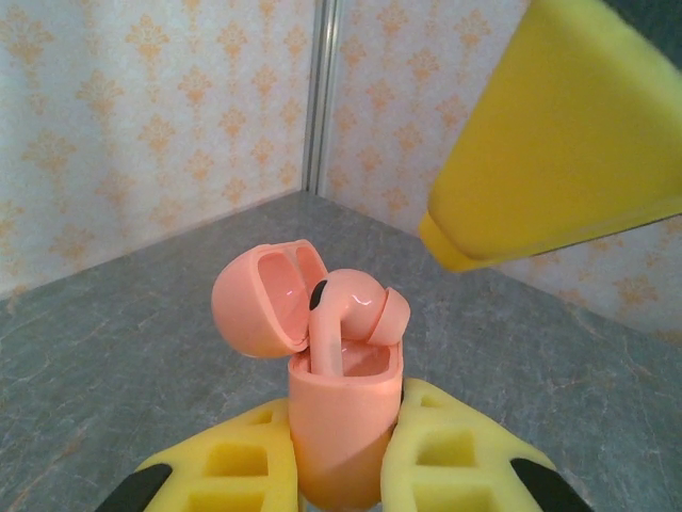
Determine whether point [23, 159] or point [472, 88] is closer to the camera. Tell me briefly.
Comparing how far point [23, 159] and point [472, 88] are from the camera, the nearer is point [23, 159].
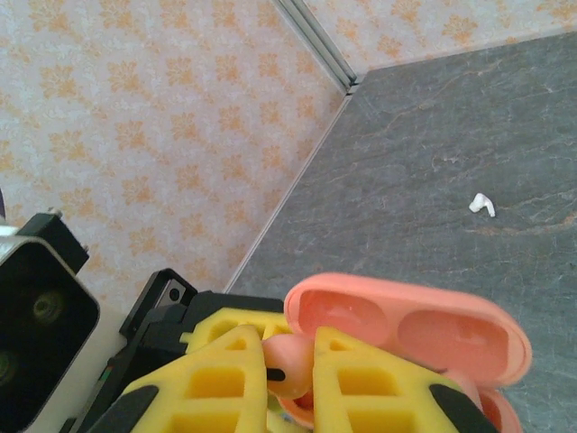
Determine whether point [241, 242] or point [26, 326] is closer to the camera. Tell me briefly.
Comparing how far point [241, 242] and point [26, 326] are from the camera, the nearer is point [26, 326].
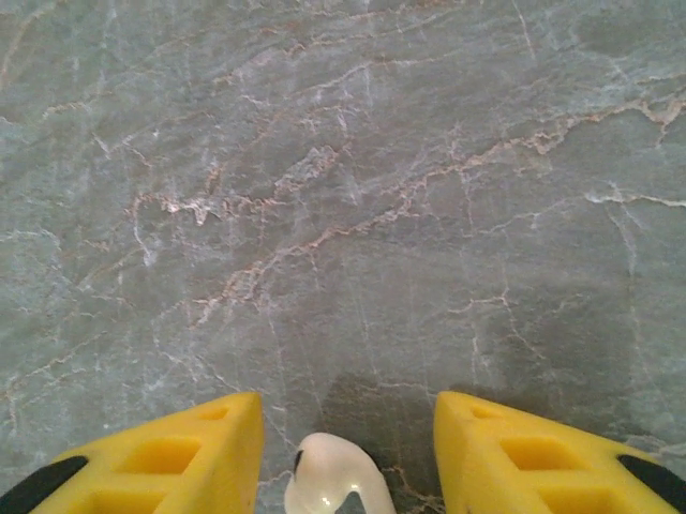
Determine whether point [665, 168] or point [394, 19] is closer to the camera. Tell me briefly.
Comparing how far point [665, 168] and point [394, 19] are from the camera, the nearer is point [665, 168].
